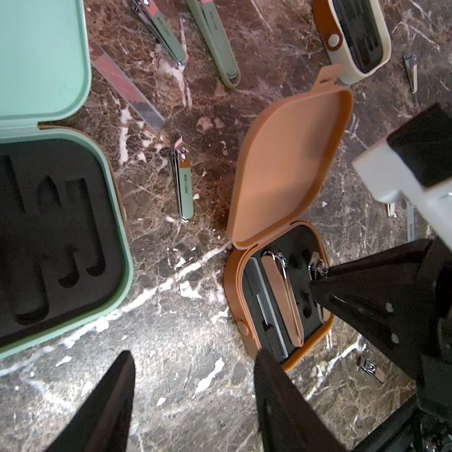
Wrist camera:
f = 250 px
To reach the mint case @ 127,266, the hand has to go left.
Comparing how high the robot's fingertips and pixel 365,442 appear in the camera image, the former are higher.
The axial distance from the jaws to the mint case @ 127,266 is 70 mm.
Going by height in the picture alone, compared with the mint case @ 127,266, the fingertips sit lower.
